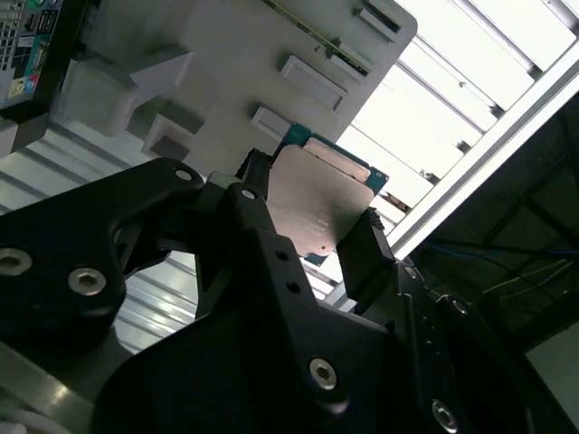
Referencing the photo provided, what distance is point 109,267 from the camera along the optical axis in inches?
2.68

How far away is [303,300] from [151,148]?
25.6cm

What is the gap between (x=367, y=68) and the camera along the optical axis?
270mm

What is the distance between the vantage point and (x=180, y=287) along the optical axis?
419 mm

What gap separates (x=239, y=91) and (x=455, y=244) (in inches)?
46.35

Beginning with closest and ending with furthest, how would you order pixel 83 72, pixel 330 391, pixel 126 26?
pixel 330 391 < pixel 83 72 < pixel 126 26

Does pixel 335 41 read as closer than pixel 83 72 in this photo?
No

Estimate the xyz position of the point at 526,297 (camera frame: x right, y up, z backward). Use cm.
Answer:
(96.2, -33.3, -142.7)

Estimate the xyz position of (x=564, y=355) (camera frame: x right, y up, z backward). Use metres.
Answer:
(0.866, -0.443, -1.108)

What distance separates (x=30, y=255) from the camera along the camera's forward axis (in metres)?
0.062

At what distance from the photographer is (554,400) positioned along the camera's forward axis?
44.24 inches

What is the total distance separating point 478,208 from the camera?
1.235 metres

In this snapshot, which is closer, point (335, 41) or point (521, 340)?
point (335, 41)

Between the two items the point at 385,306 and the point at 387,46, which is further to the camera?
the point at 387,46

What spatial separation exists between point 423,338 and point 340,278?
32.4 centimetres

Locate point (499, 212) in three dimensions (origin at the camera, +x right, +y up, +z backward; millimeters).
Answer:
(735, 8, -1235)

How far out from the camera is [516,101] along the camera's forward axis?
0.310 metres

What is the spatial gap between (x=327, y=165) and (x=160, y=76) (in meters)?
0.160

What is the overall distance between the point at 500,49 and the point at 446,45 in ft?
0.149

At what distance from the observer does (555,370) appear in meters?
1.129

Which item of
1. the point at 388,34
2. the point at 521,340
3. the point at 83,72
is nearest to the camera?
the point at 83,72

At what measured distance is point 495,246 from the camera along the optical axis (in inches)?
50.60

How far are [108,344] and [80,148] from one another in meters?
0.329
